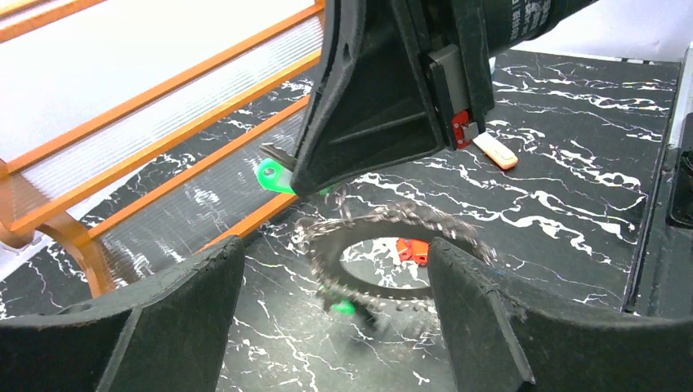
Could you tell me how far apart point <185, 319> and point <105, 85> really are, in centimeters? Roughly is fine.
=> About 61 cm.
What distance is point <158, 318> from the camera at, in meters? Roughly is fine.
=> About 0.08 m.
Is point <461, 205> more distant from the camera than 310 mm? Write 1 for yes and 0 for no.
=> 1
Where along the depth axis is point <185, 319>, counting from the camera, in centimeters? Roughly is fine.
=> About 9 cm.
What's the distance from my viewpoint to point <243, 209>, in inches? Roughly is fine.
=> About 20 in.
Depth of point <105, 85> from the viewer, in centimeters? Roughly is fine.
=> About 55 cm.
